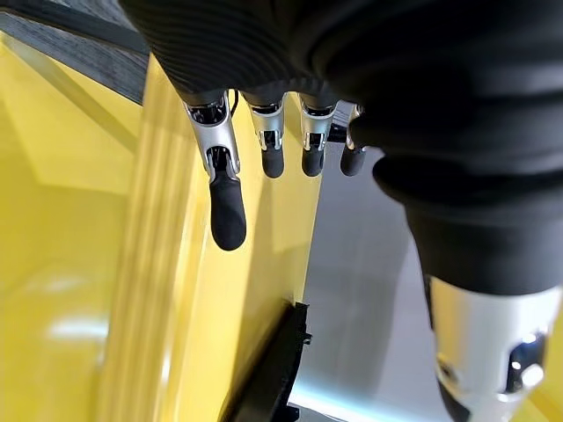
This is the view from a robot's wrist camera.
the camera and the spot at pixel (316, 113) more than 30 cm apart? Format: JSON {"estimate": false}
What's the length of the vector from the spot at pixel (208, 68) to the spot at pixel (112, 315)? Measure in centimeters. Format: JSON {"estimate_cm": 16}
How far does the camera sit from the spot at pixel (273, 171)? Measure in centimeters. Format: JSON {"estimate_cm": 20}
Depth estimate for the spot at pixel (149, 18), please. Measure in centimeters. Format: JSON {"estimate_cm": 7}
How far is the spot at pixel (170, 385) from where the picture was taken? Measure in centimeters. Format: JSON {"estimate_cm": 16}
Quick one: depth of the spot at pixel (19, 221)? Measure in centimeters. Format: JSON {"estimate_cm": 37}
